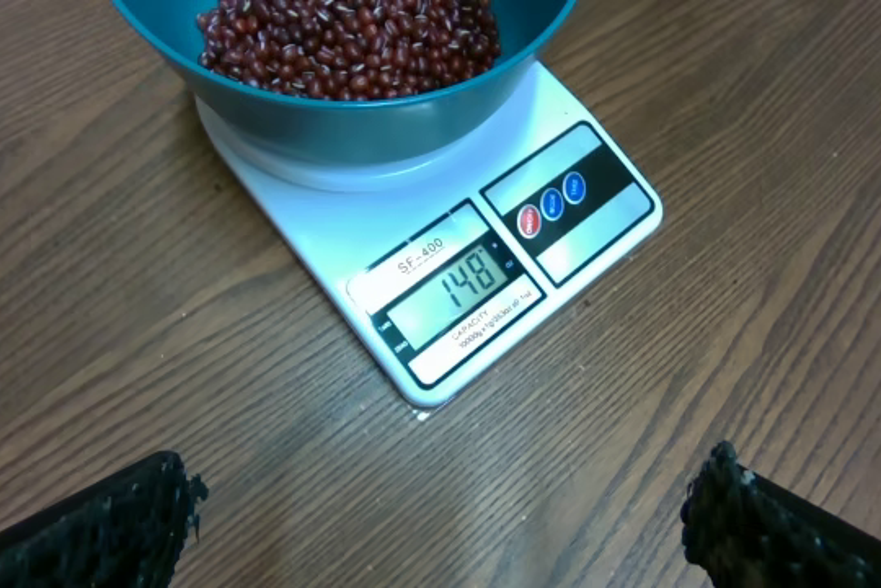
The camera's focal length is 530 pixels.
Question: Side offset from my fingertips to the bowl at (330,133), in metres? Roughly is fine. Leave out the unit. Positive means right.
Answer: -0.04

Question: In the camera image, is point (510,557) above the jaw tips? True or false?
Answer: False

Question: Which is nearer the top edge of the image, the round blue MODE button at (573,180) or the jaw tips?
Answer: The round blue MODE button at (573,180)

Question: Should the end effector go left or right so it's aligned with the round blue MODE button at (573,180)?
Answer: right

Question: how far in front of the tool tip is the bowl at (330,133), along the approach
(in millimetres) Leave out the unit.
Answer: 104

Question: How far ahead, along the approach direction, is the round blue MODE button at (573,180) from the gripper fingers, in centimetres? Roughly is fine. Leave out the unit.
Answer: 17

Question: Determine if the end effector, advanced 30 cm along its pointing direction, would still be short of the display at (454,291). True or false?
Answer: False

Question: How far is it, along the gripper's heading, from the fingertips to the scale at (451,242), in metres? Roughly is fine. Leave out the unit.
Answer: 0.15

